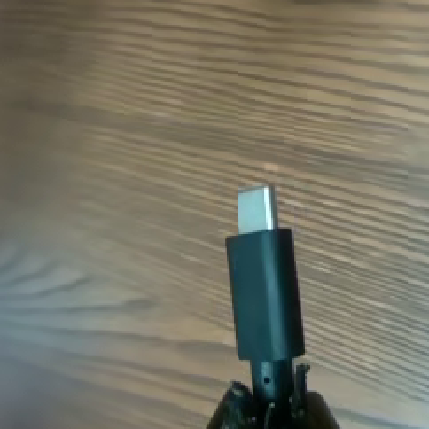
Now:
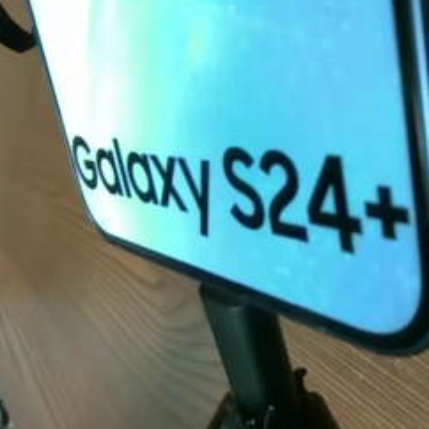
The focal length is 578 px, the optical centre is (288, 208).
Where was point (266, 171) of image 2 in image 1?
moved
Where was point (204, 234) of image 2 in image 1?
moved
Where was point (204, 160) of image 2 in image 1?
moved
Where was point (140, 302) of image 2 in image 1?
out of view
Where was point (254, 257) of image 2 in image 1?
moved
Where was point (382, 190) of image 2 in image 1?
moved
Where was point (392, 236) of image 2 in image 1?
moved
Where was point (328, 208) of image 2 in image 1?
moved
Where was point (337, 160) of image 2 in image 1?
moved
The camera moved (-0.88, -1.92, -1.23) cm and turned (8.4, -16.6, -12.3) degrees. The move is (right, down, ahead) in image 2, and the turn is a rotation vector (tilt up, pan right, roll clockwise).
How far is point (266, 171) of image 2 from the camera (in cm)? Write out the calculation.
Same point in image 1: it moved, so can't triangulate
Depth ≈ 5.7 cm
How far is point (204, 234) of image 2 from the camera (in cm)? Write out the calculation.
Same point in image 1: it moved, so can't triangulate
Depth ≈ 7.0 cm
